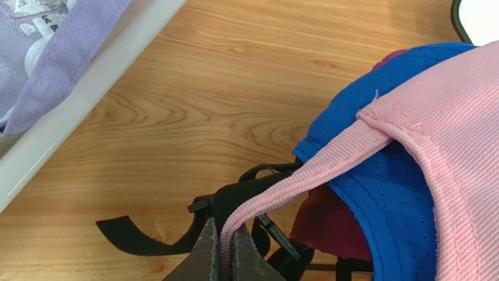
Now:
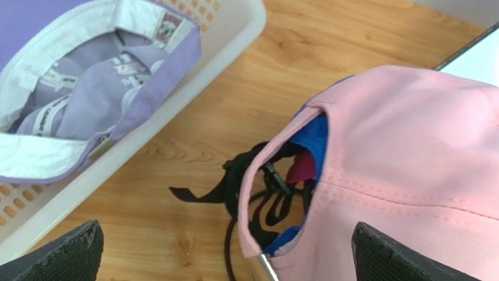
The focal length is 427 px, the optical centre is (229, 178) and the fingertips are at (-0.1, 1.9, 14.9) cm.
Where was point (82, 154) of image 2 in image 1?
out of view
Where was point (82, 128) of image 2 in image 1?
out of view
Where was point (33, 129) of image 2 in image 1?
out of view
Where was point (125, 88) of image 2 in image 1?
[28, 39]
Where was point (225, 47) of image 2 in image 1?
out of view
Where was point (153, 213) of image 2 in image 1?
[109, 205]
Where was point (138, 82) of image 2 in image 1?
[50, 27]
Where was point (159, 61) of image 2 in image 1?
out of view
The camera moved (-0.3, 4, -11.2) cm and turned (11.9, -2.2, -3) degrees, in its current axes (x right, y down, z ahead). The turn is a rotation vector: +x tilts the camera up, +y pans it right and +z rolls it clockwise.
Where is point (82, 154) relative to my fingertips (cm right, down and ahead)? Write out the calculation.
Match in image 1: out of view, so can't triangulate
Depth by eye ~ 29.0 cm
Right of the camera = (x - centre x) * depth / focal length = (82 - 229) * 29.0 / 427 = -10.0 cm
Down from the camera = (y - centre y) * depth / focal length = (154 - 178) * 29.0 / 427 = -1.6 cm
Offset = (right, down, depth) - fingertips = (-10.0, -1.6, 29.0) - (-0.1, 1.9, 14.9) = (-9.9, -3.5, 14.1) cm
If I closed now, would that point be between the fingertips? no
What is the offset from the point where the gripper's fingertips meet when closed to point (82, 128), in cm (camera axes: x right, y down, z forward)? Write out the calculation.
Match in image 1: out of view, so can't triangulate
Depth by eye ~ 31.1 cm
Right of the camera = (x - centre x) * depth / focal length = (82 - 229) * 31.1 / 427 = -10.7 cm
Down from the camera = (y - centre y) * depth / focal length = (128 - 178) * 31.1 / 427 = -3.6 cm
Offset = (right, down, depth) - fingertips = (-10.7, -3.6, 31.1) - (-0.1, 1.9, 14.9) = (-10.6, -5.5, 16.2) cm
If I closed now, would that point be between the fingertips? no
